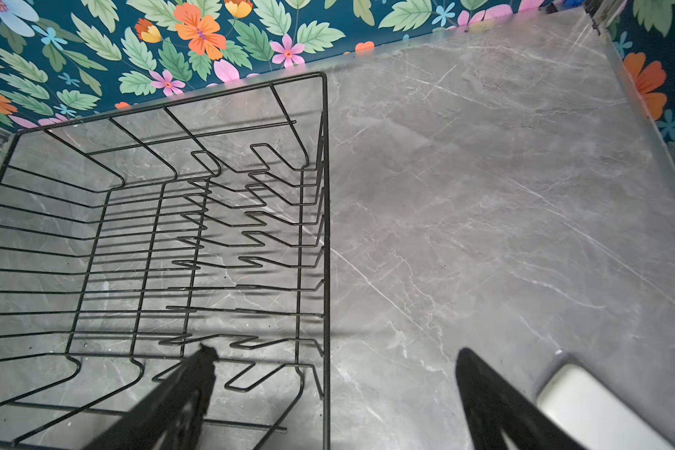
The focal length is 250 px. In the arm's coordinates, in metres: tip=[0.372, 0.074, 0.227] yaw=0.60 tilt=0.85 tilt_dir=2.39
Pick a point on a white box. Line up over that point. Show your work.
White box: at (597, 405)
Spot straight below the gripper: (375, 331)
Offset right in the picture ≈ 0.187 m
Offset up in the picture ≈ -0.055 m
Picture right, in the arm's axes = (cos(yaw), sin(yaw)) = (cos(0.60), sin(0.60)) = (0.825, 0.565)
Picture up, in the arm's axes = (-sin(yaw), cos(yaw)) = (-0.565, 0.825)
Move = offset right × picture right + offset up × picture up = 0.187 × (0.825, 0.565) + (-0.055) × (-0.565, 0.825) = (0.185, 0.060) m
Goal = tip + move = (0.372, 0.074) + (0.185, 0.060) = (0.557, 0.134) m
Distance to move = √(0.185² + 0.060²) = 0.194 m
Lined up to begin with (within 0.02 m)? 0.194 ≥ 0.02, so no
